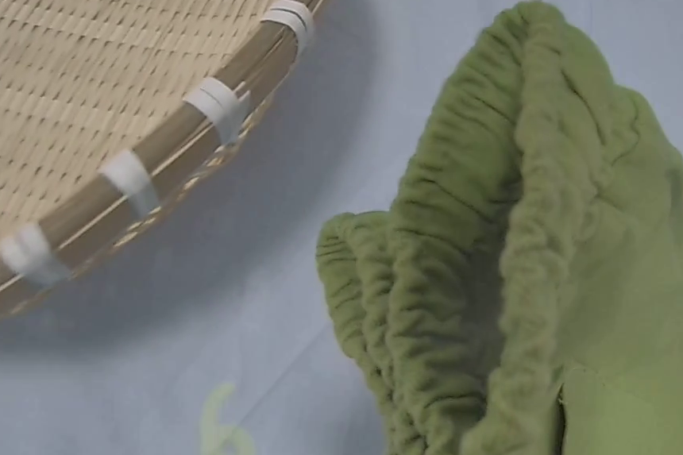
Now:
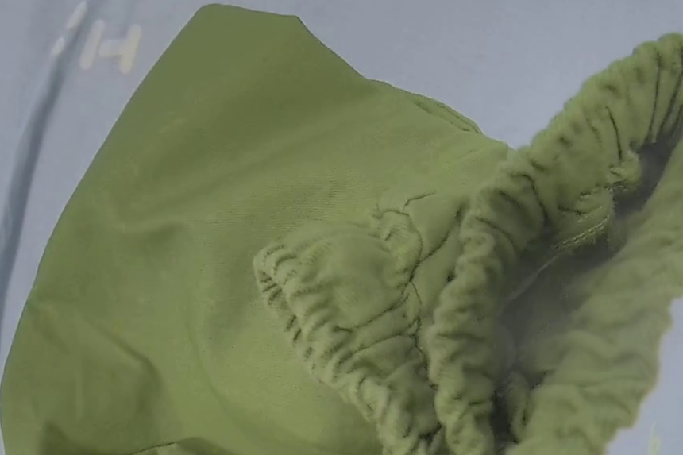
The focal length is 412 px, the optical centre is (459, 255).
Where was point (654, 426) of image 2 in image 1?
out of view
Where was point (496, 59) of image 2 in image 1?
out of view
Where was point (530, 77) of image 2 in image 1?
out of view
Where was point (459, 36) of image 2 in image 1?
out of view
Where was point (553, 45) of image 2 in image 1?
out of view
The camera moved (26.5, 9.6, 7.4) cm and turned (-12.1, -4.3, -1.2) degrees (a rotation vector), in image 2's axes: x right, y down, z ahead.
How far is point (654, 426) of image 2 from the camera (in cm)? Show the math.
In image 1: out of view, so can't triangulate
Depth by eye ≈ 31.4 cm
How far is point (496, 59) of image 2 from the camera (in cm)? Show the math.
In image 1: out of view, so can't triangulate
Depth by eye ≈ 25.3 cm
